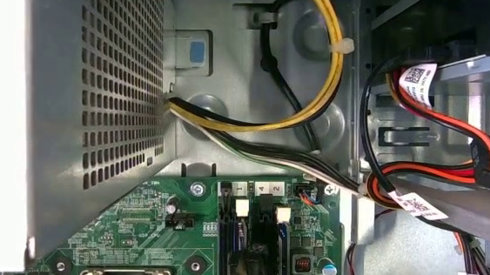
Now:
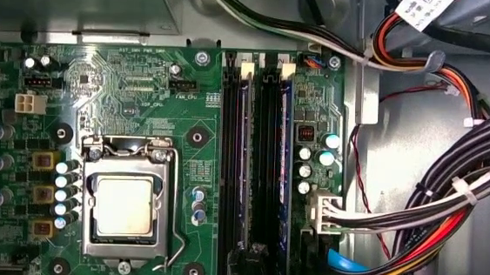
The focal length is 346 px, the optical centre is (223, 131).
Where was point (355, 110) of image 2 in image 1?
[351, 230]
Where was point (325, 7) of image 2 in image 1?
[319, 126]
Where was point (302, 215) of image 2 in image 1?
out of view
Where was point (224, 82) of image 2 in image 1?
[221, 213]
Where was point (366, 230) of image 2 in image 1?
out of view
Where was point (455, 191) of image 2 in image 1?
out of view
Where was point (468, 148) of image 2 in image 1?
out of view
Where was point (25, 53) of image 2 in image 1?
hidden
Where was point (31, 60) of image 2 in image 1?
hidden
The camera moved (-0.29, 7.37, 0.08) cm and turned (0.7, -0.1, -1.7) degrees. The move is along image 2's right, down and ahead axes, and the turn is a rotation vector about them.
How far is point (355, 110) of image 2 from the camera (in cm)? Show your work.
In image 1: (351, 230)
Lens distortion: small
With the camera's turn undone = (351, 230) rotated by (-0.7, 0.1, 1.7) degrees = (349, 238)
Shift in y = 238 - 110 = 128 px
Pixels from centre = 238 - 131 = 107 px
Depth = (focal length · move down - pixels from centre · move ahead) / shift = (346 · 7.37 - 107 · 0.08) / 128 = (2550.02 - 8.56) / 128 = 2541.46 / 128 = 19.9 cm
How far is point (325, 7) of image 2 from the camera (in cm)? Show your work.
In image 1: (319, 126)
Lens distortion: small
With the camera's turn undone = (319, 126) rotated by (-0.7, 0.1, 1.7) degrees = (320, 133)
Shift in y = 133 - 7 = 126 px
Pixels from centre = 133 - 131 = 2 px
Depth = (focal length · move down - pixels from centre · move ahead) / shift = (346 · 7.37 - 2 · 0.08) / 126 = (2550.02 - 0.16) / 126 = 2549.86 / 126 = 20.2 cm
